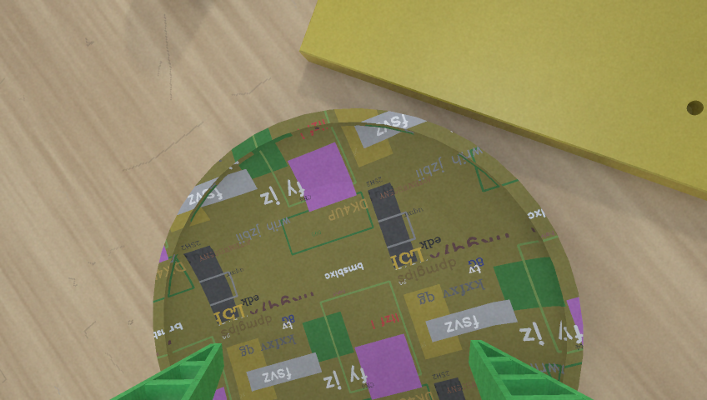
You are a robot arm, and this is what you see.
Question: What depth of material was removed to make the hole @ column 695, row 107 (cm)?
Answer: 0.6

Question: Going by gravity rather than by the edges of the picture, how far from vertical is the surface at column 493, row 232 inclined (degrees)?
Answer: 64

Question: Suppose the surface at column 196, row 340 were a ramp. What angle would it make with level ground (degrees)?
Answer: 29

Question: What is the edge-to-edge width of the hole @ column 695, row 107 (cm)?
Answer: 0.5

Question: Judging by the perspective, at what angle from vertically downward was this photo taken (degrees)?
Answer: 11

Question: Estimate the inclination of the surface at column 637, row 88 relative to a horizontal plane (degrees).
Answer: 0

